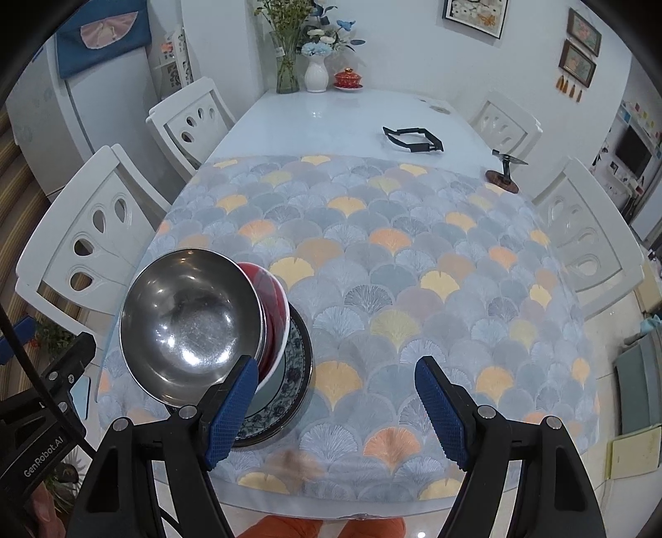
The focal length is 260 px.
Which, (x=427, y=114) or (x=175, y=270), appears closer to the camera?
(x=175, y=270)

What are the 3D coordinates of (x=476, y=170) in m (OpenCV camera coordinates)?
(0.347, -0.298, 0.494)

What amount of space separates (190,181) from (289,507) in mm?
551

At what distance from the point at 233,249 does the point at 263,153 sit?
0.953ft

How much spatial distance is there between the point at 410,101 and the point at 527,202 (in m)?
0.65

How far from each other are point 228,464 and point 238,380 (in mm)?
196

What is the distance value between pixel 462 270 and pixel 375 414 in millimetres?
228

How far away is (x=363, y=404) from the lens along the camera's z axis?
0.24 meters

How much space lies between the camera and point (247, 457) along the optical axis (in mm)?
210

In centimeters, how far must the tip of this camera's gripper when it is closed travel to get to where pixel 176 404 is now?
11.6

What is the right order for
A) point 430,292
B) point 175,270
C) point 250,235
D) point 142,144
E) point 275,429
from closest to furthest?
1. point 175,270
2. point 275,429
3. point 430,292
4. point 250,235
5. point 142,144

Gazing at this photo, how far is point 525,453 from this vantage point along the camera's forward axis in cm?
5.3

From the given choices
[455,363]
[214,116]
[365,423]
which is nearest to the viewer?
[365,423]

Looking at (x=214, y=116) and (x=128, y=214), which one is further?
(x=214, y=116)

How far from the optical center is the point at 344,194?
39.6cm

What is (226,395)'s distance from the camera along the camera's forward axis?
0.08m

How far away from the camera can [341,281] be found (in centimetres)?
31.3

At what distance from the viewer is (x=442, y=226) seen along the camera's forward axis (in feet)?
1.21

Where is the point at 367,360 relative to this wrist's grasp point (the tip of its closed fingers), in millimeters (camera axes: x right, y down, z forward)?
(35, 35, 134)

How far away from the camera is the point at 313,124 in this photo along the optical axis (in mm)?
572

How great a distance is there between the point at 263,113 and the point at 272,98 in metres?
0.18

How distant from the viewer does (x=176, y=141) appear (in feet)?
1.60

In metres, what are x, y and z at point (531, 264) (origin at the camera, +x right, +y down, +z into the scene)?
(0.340, -0.050, 0.338)

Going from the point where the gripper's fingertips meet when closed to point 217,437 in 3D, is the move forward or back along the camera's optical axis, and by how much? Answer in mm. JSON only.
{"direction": "back", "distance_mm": 61}

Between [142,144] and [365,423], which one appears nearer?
[365,423]

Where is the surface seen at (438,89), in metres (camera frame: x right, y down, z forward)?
(0.456, -0.884, 0.766)

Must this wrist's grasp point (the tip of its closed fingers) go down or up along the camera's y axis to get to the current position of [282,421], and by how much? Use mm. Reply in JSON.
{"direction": "down", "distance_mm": 79}
